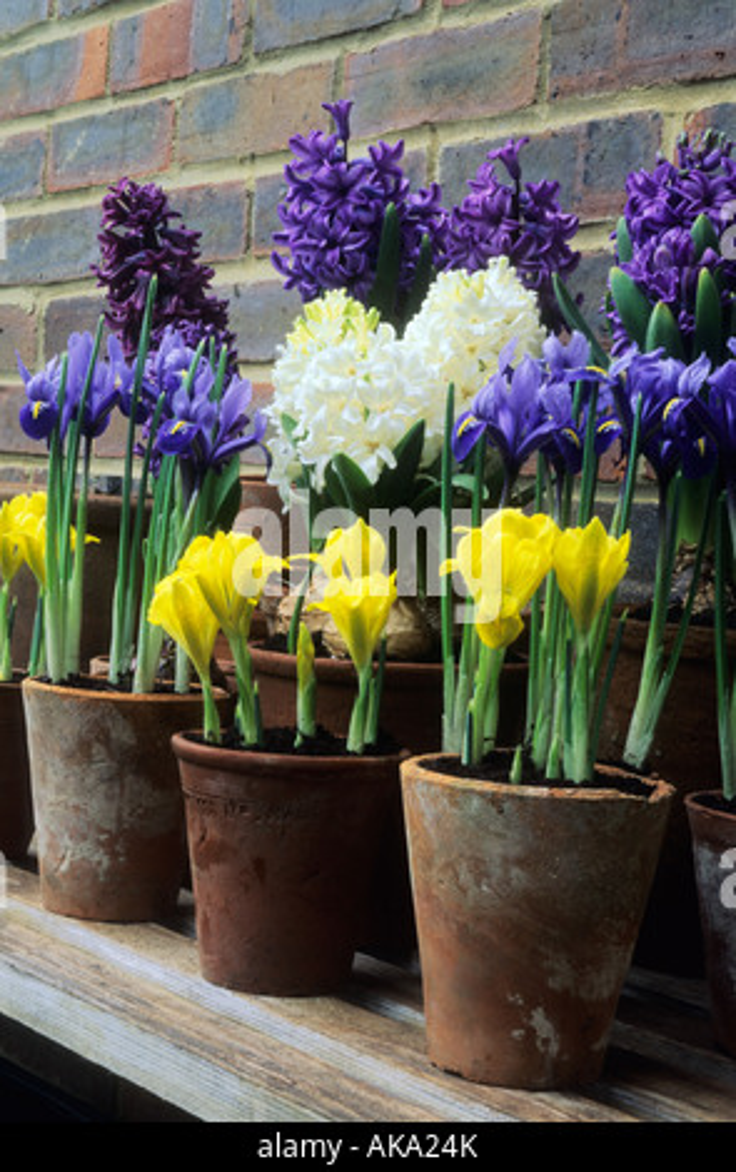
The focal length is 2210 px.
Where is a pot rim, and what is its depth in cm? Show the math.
Position in the image: (537, 789)
Edge pixels: (402, 771), (672, 796)
Apparent span = √((672 − 402)² + (796 − 771)²) = 271 px
Actual span ≈ 14.4 cm
Depth = focal length × actual span / apparent span = 2210 × 14.4 / 271 = 117.4 cm
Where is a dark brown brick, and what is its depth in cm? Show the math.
Position in the image: (445, 76)
Edge pixels: (348, 96), (537, 53)
Apparent span = √((537 − 348)² + (96 − 53)²) = 194 px
Actual span ≈ 15.7 cm
Depth = focal length × actual span / apparent span = 2210 × 15.7 / 194 = 178.9 cm
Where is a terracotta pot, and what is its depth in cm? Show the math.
Position in the image: (684, 774)
Edge pixels: (669, 629), (674, 973)
Apparent span = √((674 − 669)² + (973 − 629)²) = 344 px
Actual span ≈ 20.8 cm
Depth = focal length × actual span / apparent span = 2210 × 20.8 / 344 = 133.6 cm
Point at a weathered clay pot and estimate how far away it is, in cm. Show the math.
Position in the image: (525, 918)
Edge pixels: (522, 1085), (527, 786)
Apparent span = √((527 − 522)² + (1085 − 786)²) = 299 px
Actual span ≈ 15.5 cm
Depth = focal length × actual span / apparent span = 2210 × 15.5 / 299 = 114.6 cm
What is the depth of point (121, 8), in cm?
214.5
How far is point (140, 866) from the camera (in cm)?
141.0
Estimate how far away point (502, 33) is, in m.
1.738
